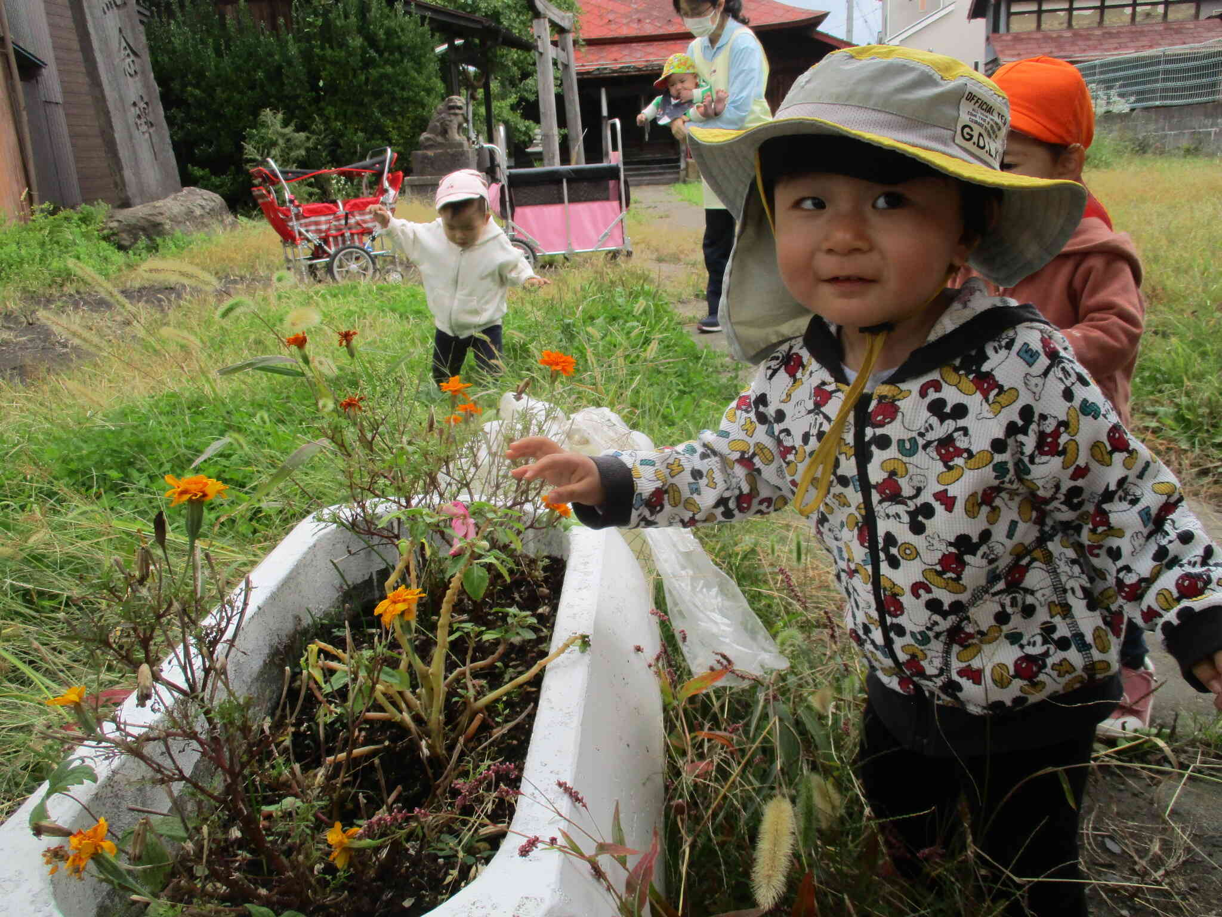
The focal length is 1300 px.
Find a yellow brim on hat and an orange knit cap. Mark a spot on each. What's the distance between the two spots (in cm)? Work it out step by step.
Yellow brim on hat: at (993, 256), depth ~ 109.1 cm
Orange knit cap: at (1048, 100), depth ~ 137.5 cm
Gap in the image plane ~ 25.2 cm
Depth gap = 137.5 - 109.1 = 28.4 cm
Straight-line distance = sqrt(gap in the image plane**2 + depth gap**2) = sqrt(25.2**2 + 28.4**2) = 38.0 cm
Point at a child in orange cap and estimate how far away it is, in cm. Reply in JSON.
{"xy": [1083, 282], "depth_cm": 140.2}
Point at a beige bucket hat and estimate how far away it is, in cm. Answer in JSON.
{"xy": [894, 122], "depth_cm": 96.9}
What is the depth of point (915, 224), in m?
0.99
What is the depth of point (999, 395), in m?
1.00
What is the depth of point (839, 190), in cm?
99.4
